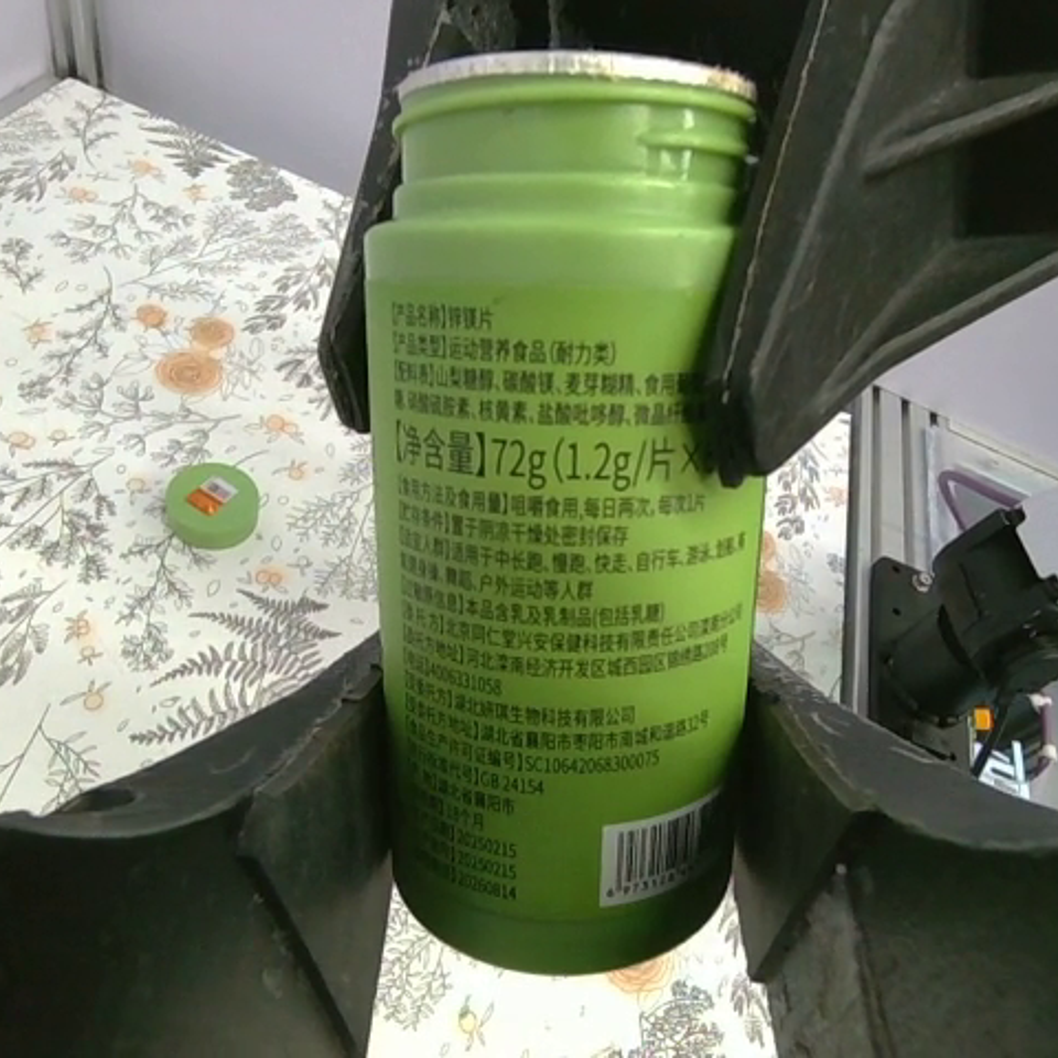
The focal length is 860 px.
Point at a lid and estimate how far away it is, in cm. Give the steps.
Location: (210, 497)
Opposite edges: (166, 505), (258, 505)
Size in pixels = 258 − 166 = 92 px
Physical size ≈ 4.8 cm
Distance from the camera = focal length × physical size ÷ size in pixels = 860 × 4.8 ÷ 92 = 44.9 cm
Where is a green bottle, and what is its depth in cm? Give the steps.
Location: (567, 560)
Opposite edges: (555, 51), (581, 970)
Size in pixels = √((581 − 555)² + (970 − 51)²) = 919 px
Physical size ≈ 10.2 cm
Distance from the camera = focal length × physical size ÷ size in pixels = 860 × 10.2 ÷ 919 = 9.5 cm
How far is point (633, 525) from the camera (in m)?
0.091
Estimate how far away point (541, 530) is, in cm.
9.0
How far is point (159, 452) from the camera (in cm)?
50.8
